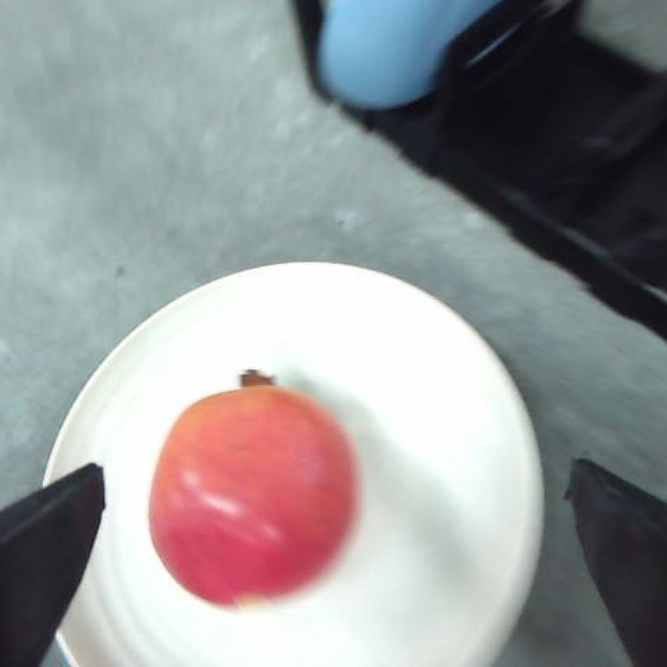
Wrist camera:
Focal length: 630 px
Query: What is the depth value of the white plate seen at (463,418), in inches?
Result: Approx. 10 in.
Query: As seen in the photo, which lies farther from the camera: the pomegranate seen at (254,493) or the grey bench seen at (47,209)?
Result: The grey bench.
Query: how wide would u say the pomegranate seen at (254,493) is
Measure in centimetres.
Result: Approx. 7 cm.
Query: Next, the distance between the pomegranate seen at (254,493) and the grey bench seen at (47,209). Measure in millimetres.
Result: Approx. 249 mm.
